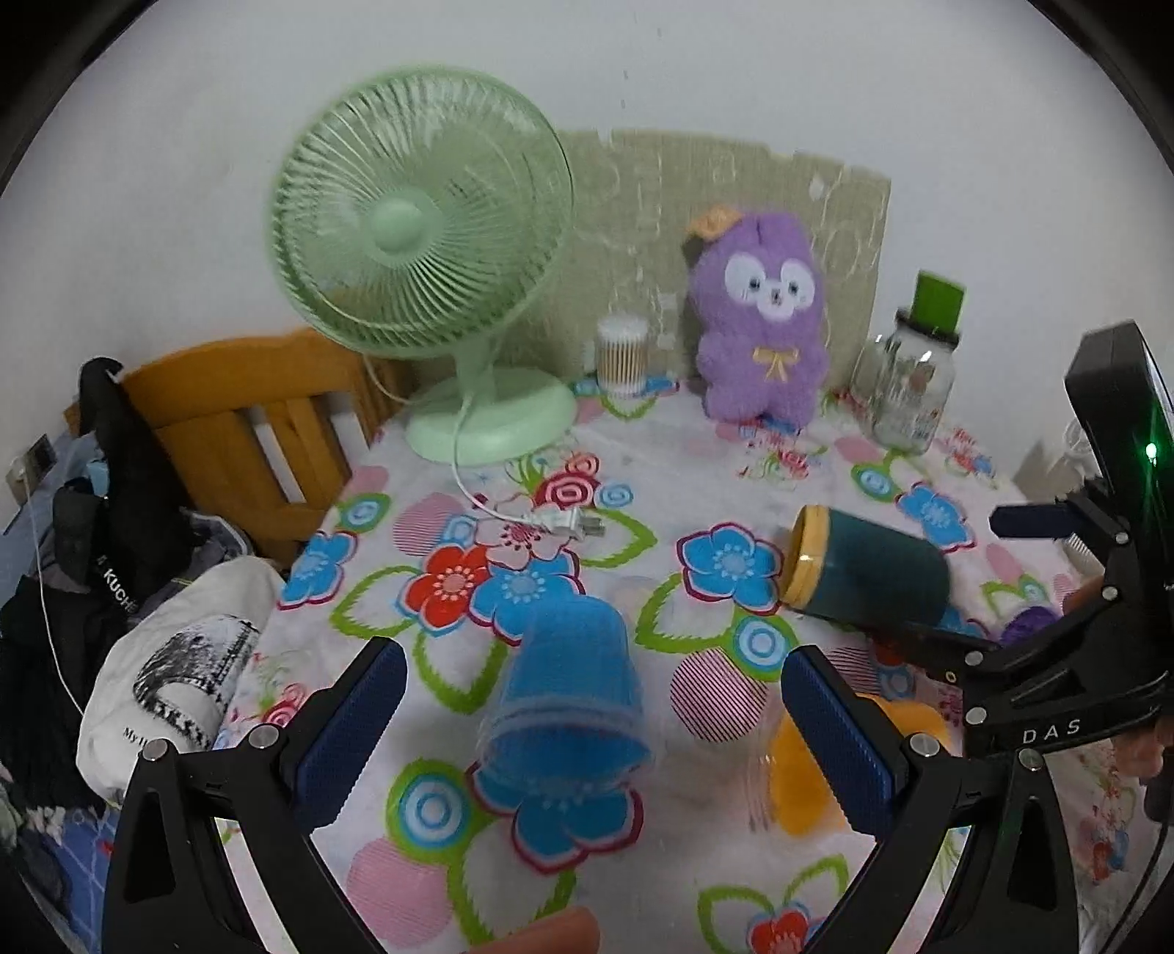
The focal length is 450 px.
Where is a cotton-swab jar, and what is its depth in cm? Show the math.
Position in the image: (622, 353)
Opposite edges: (595, 353), (646, 357)
Size in the image = √((646 - 595)² + (357 - 353)²) = 51 px
Real size ≈ 5.4 cm
Distance from the camera = focal length × real size / size in the image = 450 × 5.4 / 51 = 47.6 cm
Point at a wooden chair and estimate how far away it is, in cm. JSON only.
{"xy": [251, 377], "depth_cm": 45.9}
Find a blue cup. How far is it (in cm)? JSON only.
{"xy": [569, 698], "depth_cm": 15.3}
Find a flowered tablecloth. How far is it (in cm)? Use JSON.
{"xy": [661, 470], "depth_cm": 37.3}
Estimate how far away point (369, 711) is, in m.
0.09
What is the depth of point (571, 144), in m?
0.34
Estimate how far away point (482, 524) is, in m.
0.33
